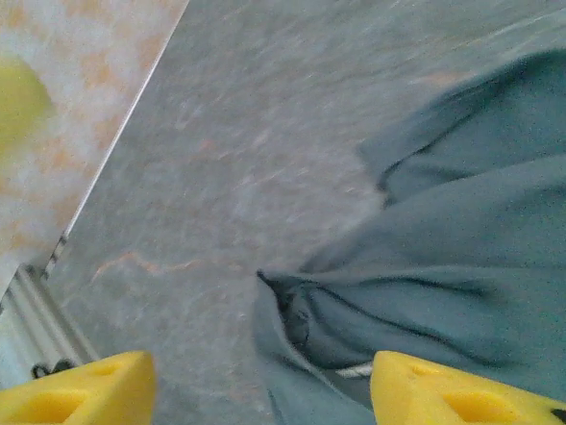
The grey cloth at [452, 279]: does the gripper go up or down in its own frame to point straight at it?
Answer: Down.
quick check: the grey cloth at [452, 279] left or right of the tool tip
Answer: Right.
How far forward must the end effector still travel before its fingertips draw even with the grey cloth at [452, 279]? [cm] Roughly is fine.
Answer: About 9 centimetres.
